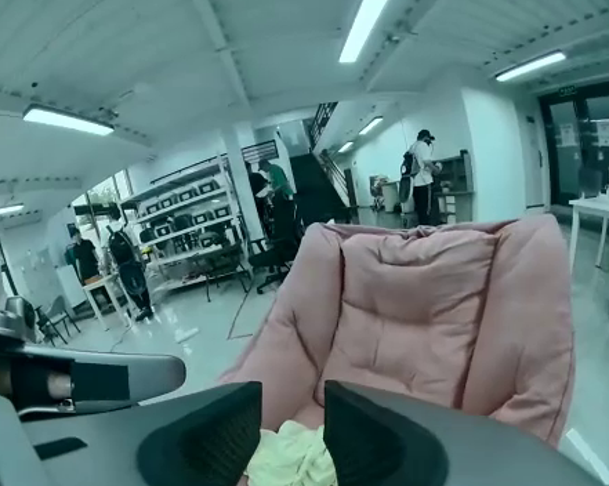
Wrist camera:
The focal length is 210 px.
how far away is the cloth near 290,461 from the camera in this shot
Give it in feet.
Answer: 0.9
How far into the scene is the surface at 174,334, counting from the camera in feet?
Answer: 6.0
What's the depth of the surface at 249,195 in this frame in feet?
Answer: 11.2
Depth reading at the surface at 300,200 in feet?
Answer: 8.0
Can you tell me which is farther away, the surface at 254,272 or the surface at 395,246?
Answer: surface at 254,272
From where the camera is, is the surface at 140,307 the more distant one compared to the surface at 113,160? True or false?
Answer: False
